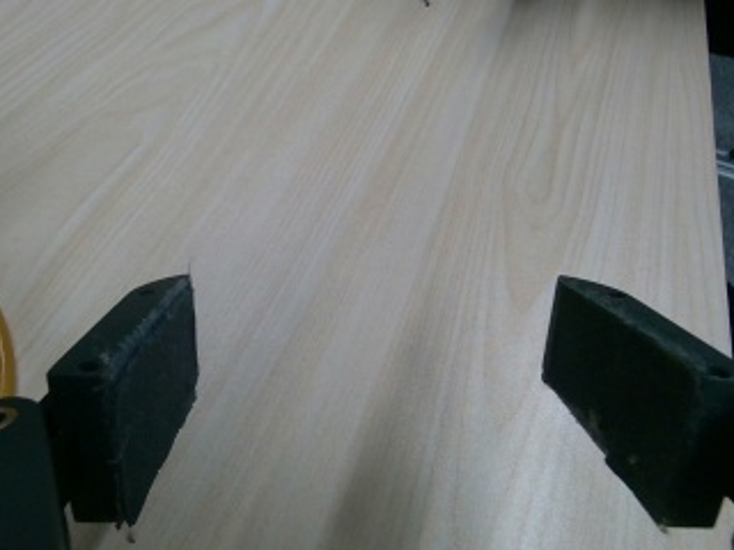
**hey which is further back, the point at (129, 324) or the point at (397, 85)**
Checking the point at (129, 324) against the point at (397, 85), the farther from the camera turns out to be the point at (397, 85).

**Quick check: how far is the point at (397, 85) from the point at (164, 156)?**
The distance separating the point at (397, 85) and the point at (164, 156) is roughly 11.3 cm.

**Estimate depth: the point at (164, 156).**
Looking through the camera, the point at (164, 156) is about 19.5 cm away.

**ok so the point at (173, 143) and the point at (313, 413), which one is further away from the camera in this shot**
Of the point at (173, 143) and the point at (313, 413), the more distant from the viewpoint is the point at (173, 143).

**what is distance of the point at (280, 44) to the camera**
From the viewpoint of this photo, the point at (280, 44) is 24.6 cm away.

